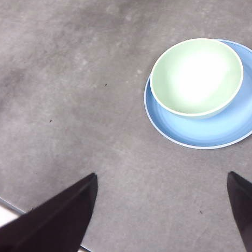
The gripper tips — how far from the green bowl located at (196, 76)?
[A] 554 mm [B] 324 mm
B
